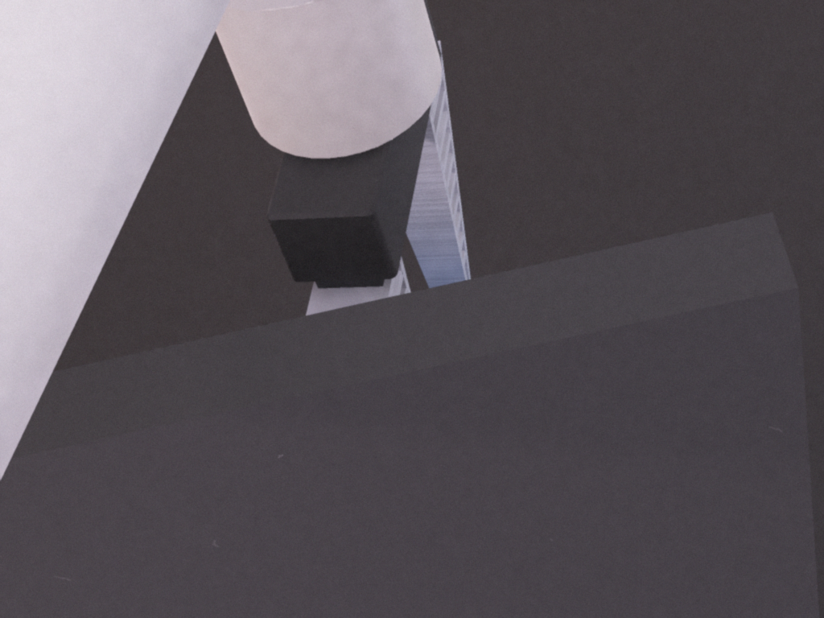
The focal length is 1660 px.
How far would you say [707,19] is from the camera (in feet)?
8.04

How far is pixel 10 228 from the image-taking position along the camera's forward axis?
25.7 centimetres

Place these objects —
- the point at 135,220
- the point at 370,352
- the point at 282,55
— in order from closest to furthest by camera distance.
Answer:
the point at 370,352 < the point at 282,55 < the point at 135,220

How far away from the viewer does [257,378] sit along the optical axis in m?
0.33

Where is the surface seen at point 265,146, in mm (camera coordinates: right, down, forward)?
(-218, -242, 2481)

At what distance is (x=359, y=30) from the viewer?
0.48 metres

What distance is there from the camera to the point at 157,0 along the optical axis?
30.9cm

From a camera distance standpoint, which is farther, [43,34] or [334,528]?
[334,528]

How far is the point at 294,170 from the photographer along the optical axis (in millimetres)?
514

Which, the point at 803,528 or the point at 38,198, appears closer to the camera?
the point at 38,198

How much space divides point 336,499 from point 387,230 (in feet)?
0.57

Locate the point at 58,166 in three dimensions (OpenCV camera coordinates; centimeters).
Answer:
(-5.8, -2.3, 27.1)

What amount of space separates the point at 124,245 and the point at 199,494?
82.97 inches

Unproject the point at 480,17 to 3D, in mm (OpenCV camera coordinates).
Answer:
(106, -450, 2565)

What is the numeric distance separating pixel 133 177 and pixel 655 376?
10.8 centimetres

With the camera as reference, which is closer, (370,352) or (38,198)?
(38,198)

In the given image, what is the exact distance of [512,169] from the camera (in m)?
2.34

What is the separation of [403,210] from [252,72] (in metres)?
0.07

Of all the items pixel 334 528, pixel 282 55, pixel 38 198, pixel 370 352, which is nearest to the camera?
pixel 38 198

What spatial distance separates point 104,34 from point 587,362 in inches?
4.32

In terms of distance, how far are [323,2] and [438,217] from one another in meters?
0.17

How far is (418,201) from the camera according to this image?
61.5 cm

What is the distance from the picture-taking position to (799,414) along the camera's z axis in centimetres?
34.1
